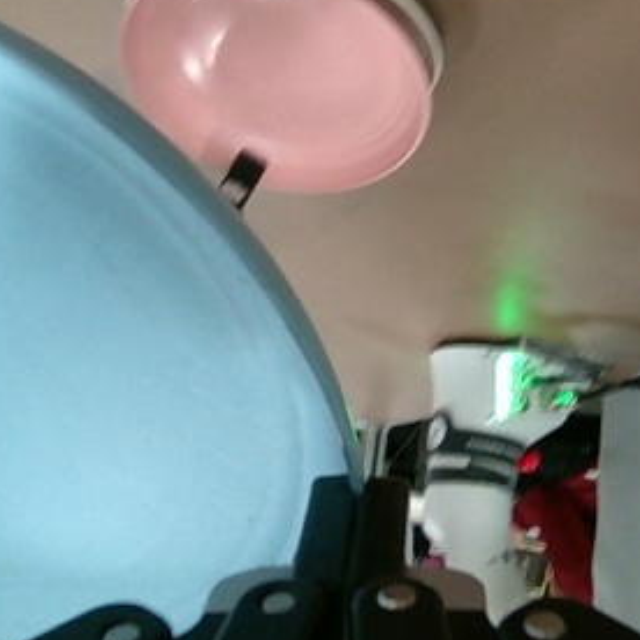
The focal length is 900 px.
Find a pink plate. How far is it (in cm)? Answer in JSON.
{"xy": [267, 54], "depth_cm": 55.7}
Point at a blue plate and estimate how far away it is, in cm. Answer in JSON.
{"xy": [5, 386], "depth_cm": 17.9}
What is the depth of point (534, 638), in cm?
10.6
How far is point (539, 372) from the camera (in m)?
0.999
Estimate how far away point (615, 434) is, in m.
1.031
